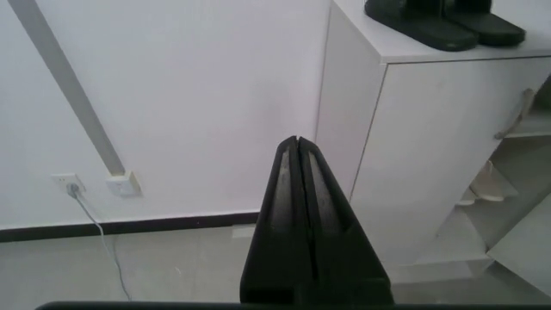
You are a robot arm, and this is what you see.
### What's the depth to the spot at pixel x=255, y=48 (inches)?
About 26 in

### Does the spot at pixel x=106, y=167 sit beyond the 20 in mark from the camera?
Yes

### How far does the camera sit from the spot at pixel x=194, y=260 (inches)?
About 40 in

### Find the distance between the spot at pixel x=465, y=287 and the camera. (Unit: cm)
About 100 cm

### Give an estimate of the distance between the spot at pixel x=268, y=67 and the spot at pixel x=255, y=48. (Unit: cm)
About 6 cm

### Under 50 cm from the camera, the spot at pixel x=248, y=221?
No

